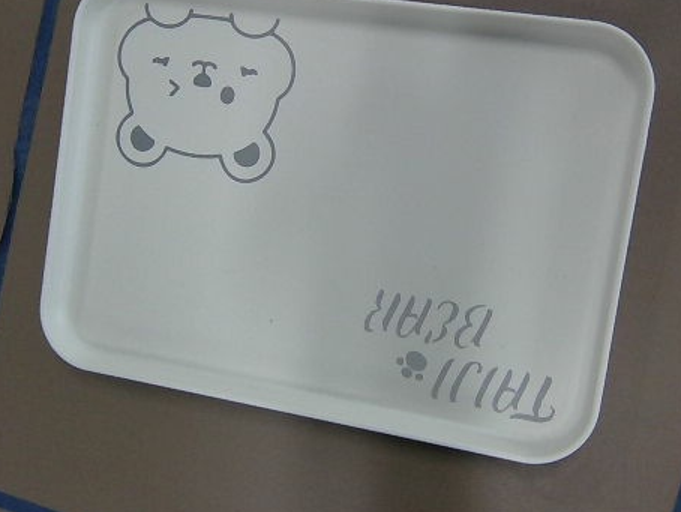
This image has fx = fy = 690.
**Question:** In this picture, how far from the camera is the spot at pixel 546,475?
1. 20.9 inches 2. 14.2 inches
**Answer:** 2.

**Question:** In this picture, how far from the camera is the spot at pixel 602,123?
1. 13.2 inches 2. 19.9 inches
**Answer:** 1.

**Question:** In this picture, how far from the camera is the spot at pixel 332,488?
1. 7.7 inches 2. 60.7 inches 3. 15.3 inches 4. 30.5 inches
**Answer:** 3.

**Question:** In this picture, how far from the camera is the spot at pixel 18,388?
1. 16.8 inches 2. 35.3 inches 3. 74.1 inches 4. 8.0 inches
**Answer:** 1.

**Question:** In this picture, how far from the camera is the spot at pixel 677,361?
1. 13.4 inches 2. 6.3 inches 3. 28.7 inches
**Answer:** 1.

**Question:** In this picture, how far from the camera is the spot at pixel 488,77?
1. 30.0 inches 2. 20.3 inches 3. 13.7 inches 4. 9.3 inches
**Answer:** 3.

